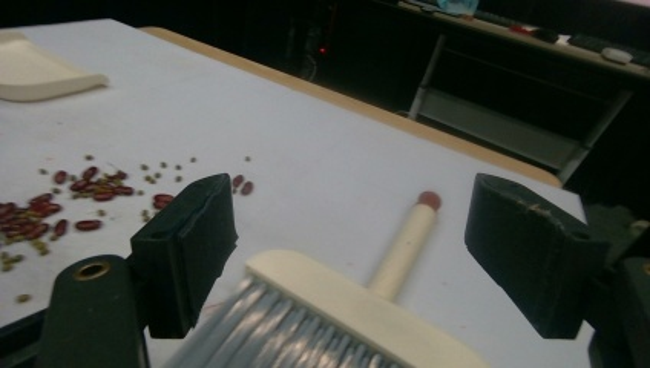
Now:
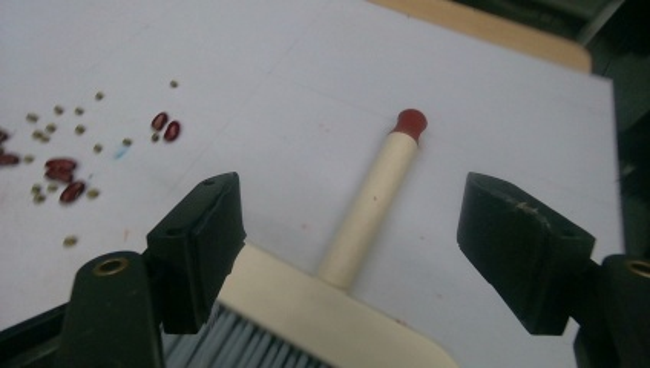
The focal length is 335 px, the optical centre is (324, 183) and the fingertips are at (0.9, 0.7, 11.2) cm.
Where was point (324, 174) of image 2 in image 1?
[364, 229]
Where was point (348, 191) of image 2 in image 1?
[383, 243]
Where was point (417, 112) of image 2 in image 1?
[434, 194]
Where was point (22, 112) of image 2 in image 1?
[136, 163]
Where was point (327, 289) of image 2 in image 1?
[378, 298]
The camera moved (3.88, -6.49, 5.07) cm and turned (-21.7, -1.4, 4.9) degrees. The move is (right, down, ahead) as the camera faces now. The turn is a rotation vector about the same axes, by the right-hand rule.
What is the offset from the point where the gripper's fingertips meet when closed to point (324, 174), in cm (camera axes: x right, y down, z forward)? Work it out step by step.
In image 1: (364, 229)
Lens distortion: small
Corrected for the turn = (364, 229) rotated by (21.7, 1.4, -4.9) degrees = (372, 96)
Disparity in y = 96 - 174 = -78 px
Pixels from centre = 96 - 183 = -87 px
Depth = (focal length × move down - pixels from centre × move ahead) / disparity = (335 × (-6.49) - (-87) × 5.07) / (-78) = (-2174.15 - (-441.09)) / (-78) = -1733.06 / (-78) = 22.2 cm
Right of the camera = (x - centre x) × depth / focal length = (324 - 324) × 22.2 / 335 = 0.0 cm
Down from the camera = (y - centre y) × depth / focal length = (174 - 183) × 22.2 / 335 = -0.6 cm
From the fingertips = (right, down, depth) - fingertips = (0.0, -0.6, 22.2) - (0.9, 0.7, 11.2) = (-0.9, -1.3, 11.0) cm
Would the fingertips close on that exact spot? no
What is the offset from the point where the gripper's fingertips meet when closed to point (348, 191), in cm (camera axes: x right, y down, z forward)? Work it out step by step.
In image 1: (383, 243)
Lens distortion: small
Corrected for the turn = (383, 243) rotated by (21.7, 1.4, -4.9) degrees = (391, 109)
Disparity in y = 109 - 191 = -82 px
Pixels from centre = 109 - 183 = -74 px
Depth = (focal length × move down - pixels from centre × move ahead) / disparity = (335 × (-6.49) - (-74) × 5.07) / (-82) = (-2174.15 - (-375.18)) / (-82) = -1798.97 / (-82) = 21.9 cm
Right of the camera = (x - centre x) × depth / focal length = (348 - 324) × 21.9 / 335 = 1.6 cm
Down from the camera = (y - centre y) × depth / focal length = (191 - 183) × 21.9 / 335 = 0.5 cm
From the fingertips = (right, down, depth) - fingertips = (1.6, 0.5, 21.9) - (0.9, 0.7, 11.2) = (0.7, -0.2, 10.7) cm
Would the fingertips close on that exact spot? no
